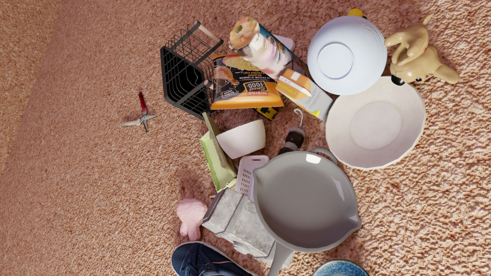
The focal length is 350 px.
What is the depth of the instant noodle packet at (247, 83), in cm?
84.9
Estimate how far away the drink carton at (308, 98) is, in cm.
73.1
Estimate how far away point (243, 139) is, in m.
0.789
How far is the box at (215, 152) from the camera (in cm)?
89.9
